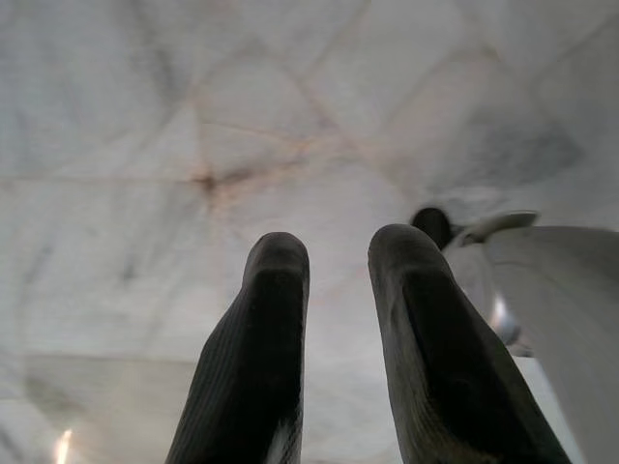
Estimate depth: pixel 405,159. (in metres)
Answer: 0.641 m
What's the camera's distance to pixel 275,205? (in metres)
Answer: 0.666 m
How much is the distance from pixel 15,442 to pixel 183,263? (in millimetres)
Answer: 588 mm
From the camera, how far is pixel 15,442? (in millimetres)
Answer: 842 mm
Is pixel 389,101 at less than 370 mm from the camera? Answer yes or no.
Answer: no
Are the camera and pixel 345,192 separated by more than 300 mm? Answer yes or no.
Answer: yes
